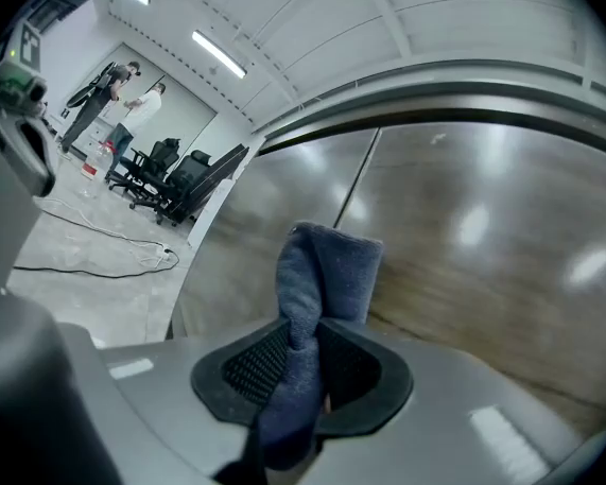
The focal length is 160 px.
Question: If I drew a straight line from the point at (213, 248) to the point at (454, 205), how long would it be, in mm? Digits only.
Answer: 373

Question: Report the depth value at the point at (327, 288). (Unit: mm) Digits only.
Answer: 102

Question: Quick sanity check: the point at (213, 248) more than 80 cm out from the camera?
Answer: no

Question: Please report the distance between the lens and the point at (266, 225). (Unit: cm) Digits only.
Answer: 21.4

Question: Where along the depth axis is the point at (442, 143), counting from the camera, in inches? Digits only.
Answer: 4.0

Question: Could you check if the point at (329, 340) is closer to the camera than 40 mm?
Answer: no

